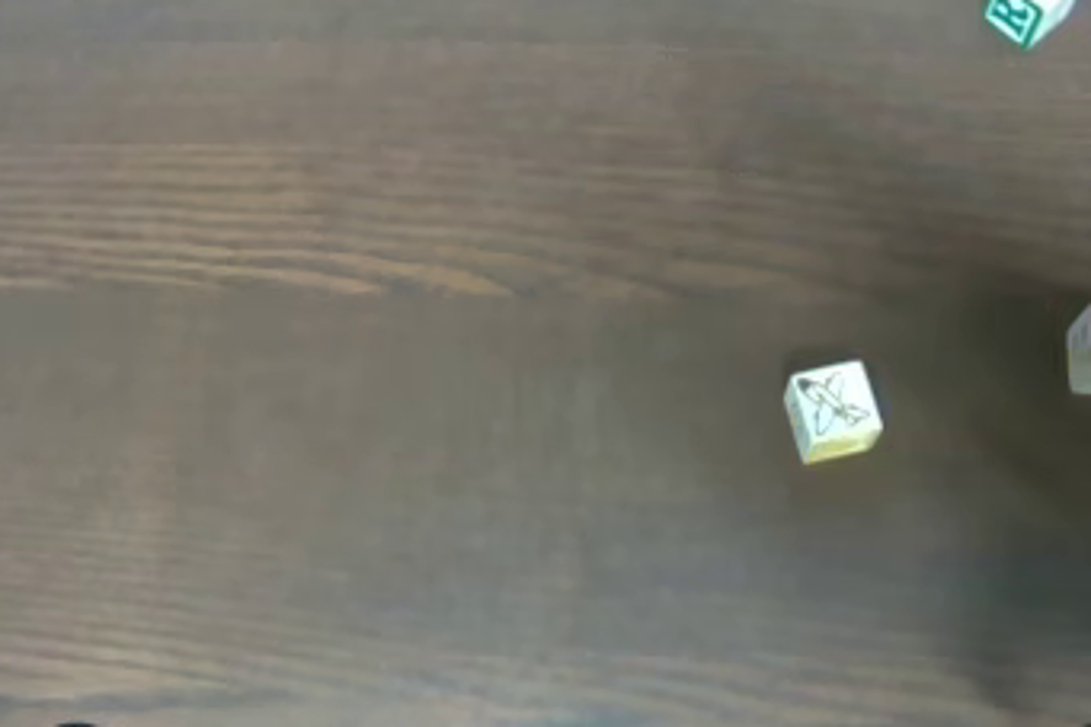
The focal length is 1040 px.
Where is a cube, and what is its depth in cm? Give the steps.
Position in the image: (830, 408)
Edge pixels: (822, 370), (844, 457)
Span in the image = √((844 - 822)² + (457 - 370)²) = 90 px
True span ≈ 3.7 cm
Depth = focal length × true span / span in the image = 1040 × 3.7 / 90 = 42.8 cm
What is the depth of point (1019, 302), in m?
0.46
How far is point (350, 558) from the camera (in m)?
0.44
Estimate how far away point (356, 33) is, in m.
0.54
